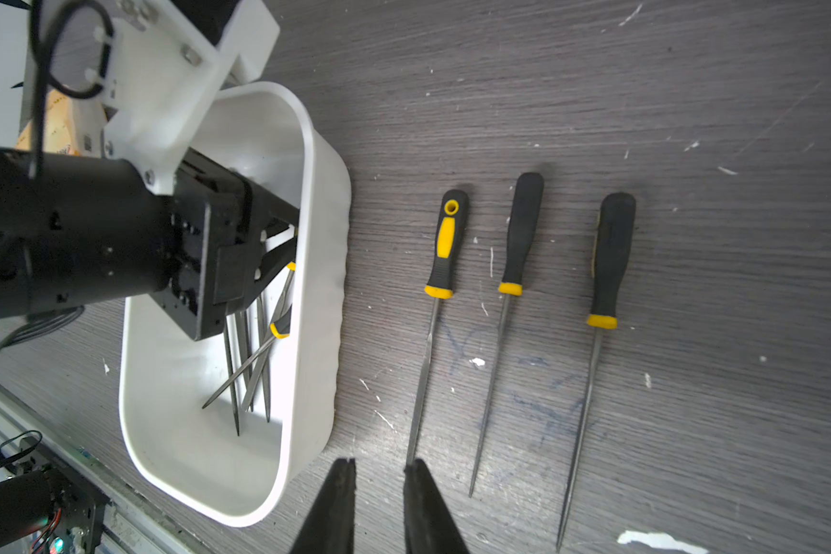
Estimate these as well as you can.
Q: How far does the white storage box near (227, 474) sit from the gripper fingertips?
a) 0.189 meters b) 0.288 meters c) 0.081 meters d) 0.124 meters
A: a
